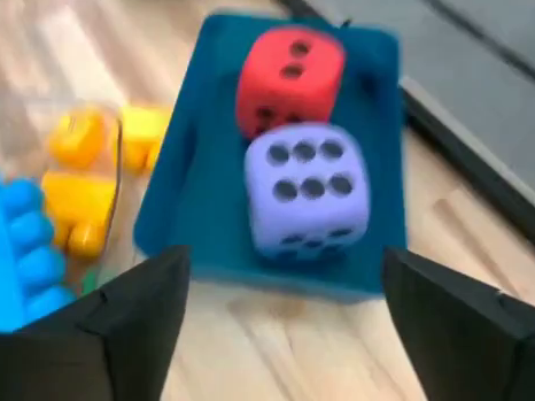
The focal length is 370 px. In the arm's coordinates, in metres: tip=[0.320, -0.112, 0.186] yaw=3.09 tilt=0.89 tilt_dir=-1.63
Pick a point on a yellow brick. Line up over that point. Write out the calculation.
Yellow brick: pixel (79, 194)
Going straight down, the gripper lands at: (263, 354)
Gap right in the picture ≈ -0.149 m
Gap up in the picture ≈ 0.115 m
Picture right, in the arm's axes = (cos(yaw), sin(yaw)) = (cos(3.09), sin(3.09)) = (-0.999, 0.052)
Picture up, in the arm's axes = (-sin(yaw), cos(yaw)) = (-0.052, -0.999)
Move = gap right × picture right + gap up × picture up = -0.149 × (-0.999, 0.052) + 0.115 × (-0.052, -0.999) = (0.143, -0.123) m
Target = tip + move = (0.320, -0.112) + (0.143, -0.123) = (0.463, -0.235) m
Distance to move = √(0.143² + (-0.123)²) = 0.189 m
Lined up before the move (within 0.02 m)? 0.189 ≥ 0.02, so no
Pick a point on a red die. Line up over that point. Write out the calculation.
Red die: pixel (295, 60)
Going straight down, the gripper lands at: (263, 354)
Gap right in the picture ≈ 0.027 m
Gap up in the picture ≈ 0.214 m
Picture right, in the arm's axes = (cos(yaw), sin(yaw)) = (cos(3.09), sin(3.09)) = (-0.999, 0.052)
Picture up, in the arm's axes = (-sin(yaw), cos(yaw)) = (-0.052, -0.999)
Move = gap right × picture right + gap up × picture up = 0.027 × (-0.999, 0.052) + 0.214 × (-0.052, -0.999) = (-0.038, -0.212) m
Target = tip + move = (0.320, -0.112) + (-0.038, -0.212) = (0.282, -0.324) m
Distance to move = √((-0.038)² + (-0.212)²) = 0.215 m
Lined up before the move (within 0.02 m)? 0.215 ≥ 0.02, so no
